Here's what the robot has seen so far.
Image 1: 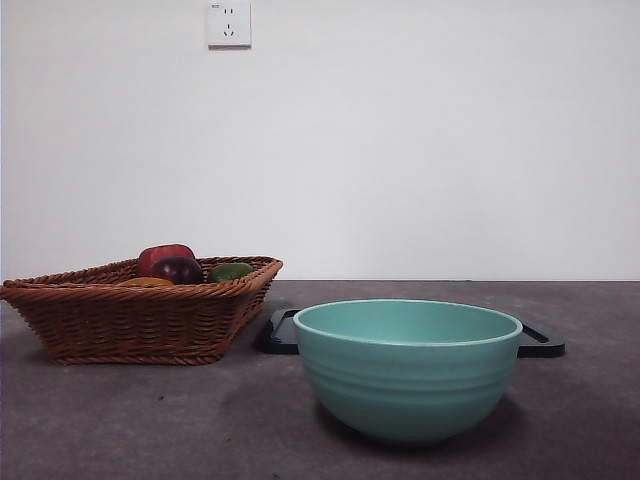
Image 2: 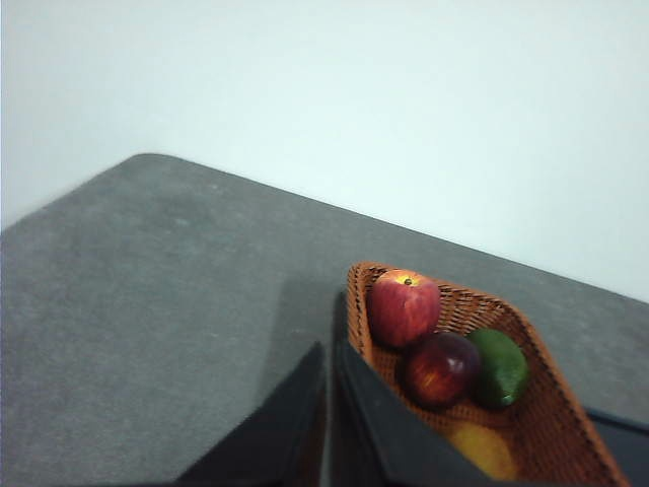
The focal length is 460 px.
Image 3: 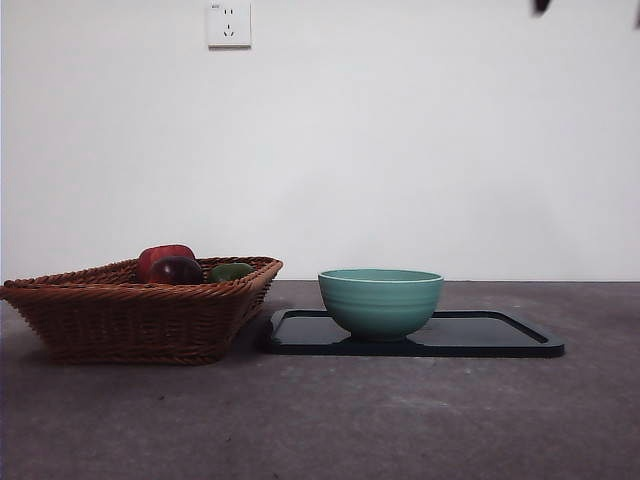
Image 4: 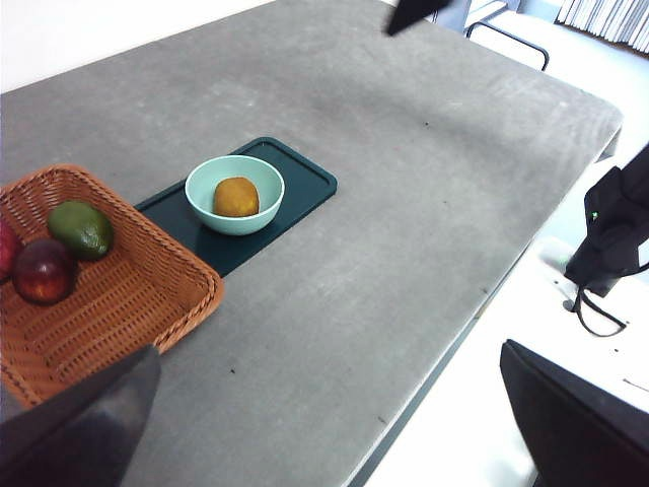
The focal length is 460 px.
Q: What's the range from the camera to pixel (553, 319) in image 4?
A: 55.9 centimeters, roughly.
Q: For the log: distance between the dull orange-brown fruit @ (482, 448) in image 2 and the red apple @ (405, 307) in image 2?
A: Roughly 13.6 centimeters in a straight line.
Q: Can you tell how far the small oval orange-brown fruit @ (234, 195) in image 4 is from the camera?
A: Around 57.4 centimeters.
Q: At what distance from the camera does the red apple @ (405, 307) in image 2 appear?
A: I'd estimate 41.3 centimeters.
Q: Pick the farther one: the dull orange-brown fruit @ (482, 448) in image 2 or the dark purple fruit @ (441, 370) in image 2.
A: The farther one is the dark purple fruit.
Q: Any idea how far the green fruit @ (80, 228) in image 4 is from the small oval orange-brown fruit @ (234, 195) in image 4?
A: 17.3 centimeters or so.
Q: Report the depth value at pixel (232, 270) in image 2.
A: Roughly 50.4 centimeters.
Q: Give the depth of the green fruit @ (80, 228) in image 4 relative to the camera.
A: That's 50.1 centimeters.
